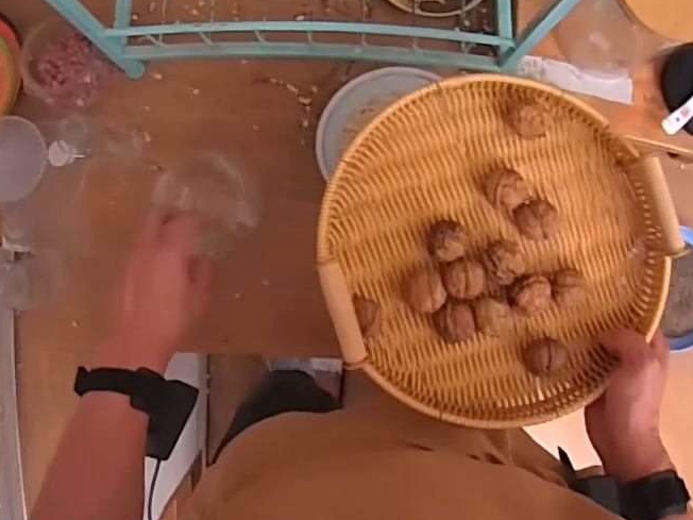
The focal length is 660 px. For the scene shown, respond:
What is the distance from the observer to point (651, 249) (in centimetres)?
50.5

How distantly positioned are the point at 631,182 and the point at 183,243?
1.257ft

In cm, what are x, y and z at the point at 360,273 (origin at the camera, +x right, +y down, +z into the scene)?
(1.1, 1.1, 52.0)

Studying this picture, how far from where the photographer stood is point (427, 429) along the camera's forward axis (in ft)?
1.702

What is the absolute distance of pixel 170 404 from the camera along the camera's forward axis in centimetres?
52.5

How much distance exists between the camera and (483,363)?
518mm

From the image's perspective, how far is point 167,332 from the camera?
0.524 metres

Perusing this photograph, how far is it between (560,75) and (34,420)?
68.8cm

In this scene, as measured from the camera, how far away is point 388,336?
522 millimetres

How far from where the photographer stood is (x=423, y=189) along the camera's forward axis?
52.0cm

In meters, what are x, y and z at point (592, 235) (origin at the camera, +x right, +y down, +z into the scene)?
(0.198, -0.025, 0.508)

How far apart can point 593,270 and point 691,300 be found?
269 mm

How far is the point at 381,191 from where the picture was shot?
20.56 inches

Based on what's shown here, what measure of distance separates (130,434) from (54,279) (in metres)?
0.293

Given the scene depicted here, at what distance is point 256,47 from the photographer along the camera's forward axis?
2.071 feet

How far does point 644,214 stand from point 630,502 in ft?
0.759

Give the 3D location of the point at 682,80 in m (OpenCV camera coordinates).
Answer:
(0.369, -0.217, 0.650)
